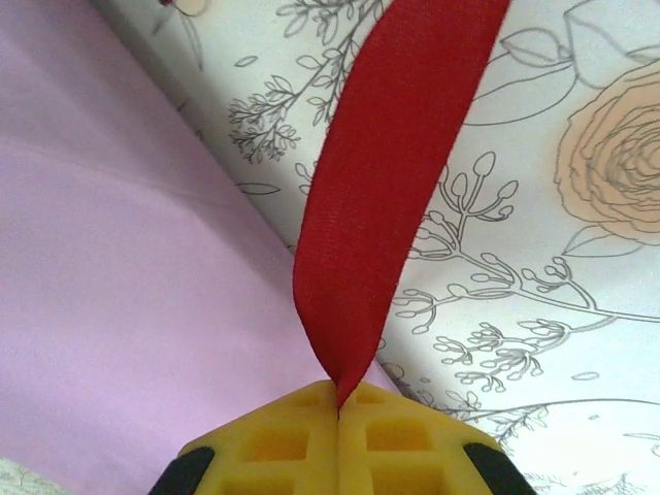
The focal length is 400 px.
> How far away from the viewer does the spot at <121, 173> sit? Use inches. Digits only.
4.1
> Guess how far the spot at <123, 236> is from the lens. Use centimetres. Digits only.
12.0
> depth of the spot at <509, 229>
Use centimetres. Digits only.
9.8
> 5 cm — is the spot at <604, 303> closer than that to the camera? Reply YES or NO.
NO
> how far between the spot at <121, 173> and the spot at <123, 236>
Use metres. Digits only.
0.023
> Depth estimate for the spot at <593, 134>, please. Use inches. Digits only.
3.2
